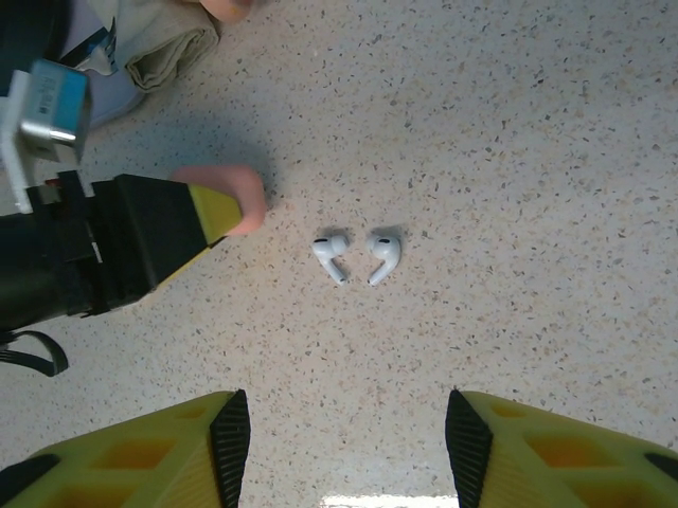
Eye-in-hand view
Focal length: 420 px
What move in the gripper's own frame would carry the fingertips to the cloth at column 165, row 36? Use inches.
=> left 4.9, up 3.3, forward 10.1
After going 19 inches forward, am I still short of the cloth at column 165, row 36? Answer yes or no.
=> no
